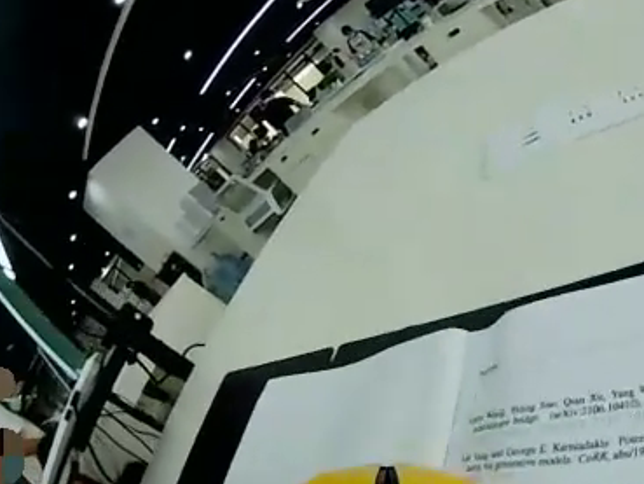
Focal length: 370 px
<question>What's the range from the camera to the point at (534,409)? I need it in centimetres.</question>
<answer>It's about 8.8 cm away.</answer>
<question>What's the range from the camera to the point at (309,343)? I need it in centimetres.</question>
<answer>It's about 26.2 cm away.</answer>
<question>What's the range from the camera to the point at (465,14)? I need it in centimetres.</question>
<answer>It's about 171.1 cm away.</answer>
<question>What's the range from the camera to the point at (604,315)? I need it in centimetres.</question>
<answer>It's about 9.1 cm away.</answer>
